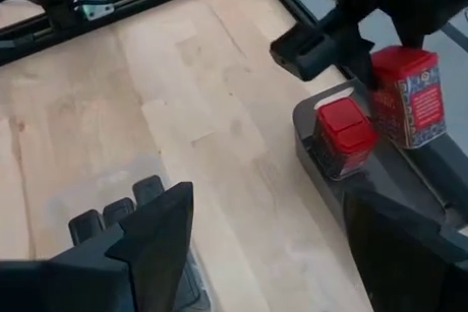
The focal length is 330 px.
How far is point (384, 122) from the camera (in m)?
0.331
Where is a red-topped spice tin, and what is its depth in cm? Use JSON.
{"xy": [344, 135], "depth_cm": 35.9}
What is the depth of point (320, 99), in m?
0.390
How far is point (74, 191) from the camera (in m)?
0.447
